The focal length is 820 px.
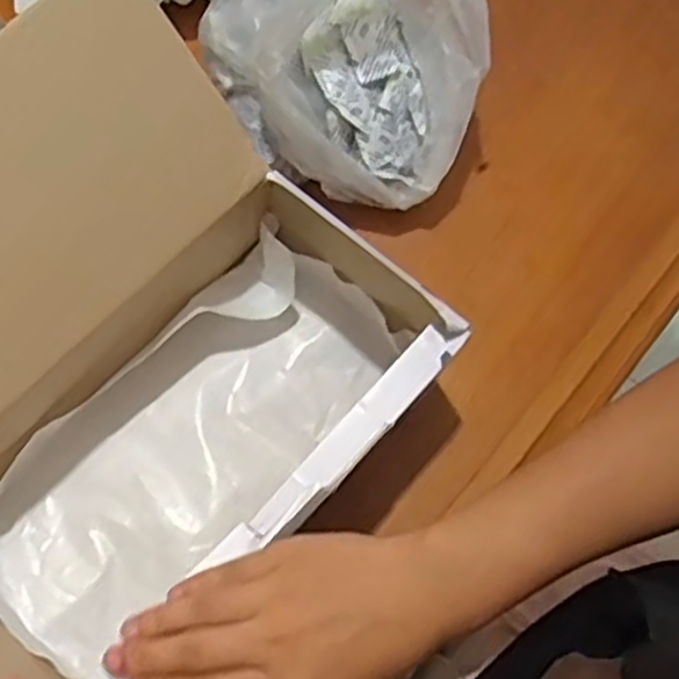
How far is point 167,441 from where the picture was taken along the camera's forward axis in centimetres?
51.1

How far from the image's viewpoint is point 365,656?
0.362 meters

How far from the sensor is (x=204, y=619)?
1.223 ft

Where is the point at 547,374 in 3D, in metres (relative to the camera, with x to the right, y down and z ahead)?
(0.138, 0.023, 0.575)

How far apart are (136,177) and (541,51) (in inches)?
13.86

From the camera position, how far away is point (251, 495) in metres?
0.500

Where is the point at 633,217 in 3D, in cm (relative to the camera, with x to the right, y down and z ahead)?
(20.3, -8.6, 59.6)

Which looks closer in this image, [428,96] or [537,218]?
[428,96]

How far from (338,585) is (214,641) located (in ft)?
0.199

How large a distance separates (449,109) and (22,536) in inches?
14.76

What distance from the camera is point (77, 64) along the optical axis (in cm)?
40.3

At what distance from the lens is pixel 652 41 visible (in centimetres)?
63.9

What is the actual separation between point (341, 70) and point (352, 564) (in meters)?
0.320

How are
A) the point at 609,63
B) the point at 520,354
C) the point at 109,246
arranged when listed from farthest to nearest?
1. the point at 609,63
2. the point at 520,354
3. the point at 109,246

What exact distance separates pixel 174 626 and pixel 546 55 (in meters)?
0.488

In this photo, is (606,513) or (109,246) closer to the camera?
(606,513)

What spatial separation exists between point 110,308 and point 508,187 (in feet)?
0.990

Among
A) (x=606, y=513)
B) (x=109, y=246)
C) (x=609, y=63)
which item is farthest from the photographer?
(x=609, y=63)

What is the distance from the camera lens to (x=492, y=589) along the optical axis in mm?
370

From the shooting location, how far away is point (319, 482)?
0.425 metres

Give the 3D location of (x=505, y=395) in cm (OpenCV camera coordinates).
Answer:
(10.9, 3.7, 56.9)

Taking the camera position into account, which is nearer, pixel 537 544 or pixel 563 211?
pixel 537 544

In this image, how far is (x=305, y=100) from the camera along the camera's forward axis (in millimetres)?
515
